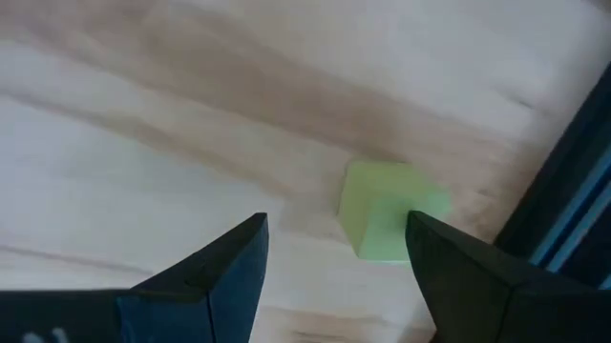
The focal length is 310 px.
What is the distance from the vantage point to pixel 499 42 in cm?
11.9

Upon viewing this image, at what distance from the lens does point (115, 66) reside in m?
0.099

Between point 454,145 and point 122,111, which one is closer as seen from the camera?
point 122,111

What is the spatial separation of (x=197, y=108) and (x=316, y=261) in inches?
3.39

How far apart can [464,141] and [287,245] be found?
90 millimetres

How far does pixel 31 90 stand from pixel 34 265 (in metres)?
0.070

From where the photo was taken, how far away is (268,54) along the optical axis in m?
0.107

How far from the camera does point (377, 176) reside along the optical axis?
0.378ft

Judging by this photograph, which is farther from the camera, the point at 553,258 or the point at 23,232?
the point at 553,258

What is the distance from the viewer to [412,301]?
16.9cm

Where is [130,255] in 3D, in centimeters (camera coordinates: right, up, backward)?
(-7.4, -3.4, -12.8)

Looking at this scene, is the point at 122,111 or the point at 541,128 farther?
the point at 541,128

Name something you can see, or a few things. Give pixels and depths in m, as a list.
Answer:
- black rail (573, 191): 0.137 m

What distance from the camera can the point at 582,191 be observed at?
137mm

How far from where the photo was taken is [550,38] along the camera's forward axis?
4.82 inches

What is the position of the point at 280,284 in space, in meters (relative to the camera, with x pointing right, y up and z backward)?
(-0.013, -0.053, -0.148)

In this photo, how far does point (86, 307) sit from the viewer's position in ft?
0.115

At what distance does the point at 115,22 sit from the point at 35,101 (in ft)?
0.123
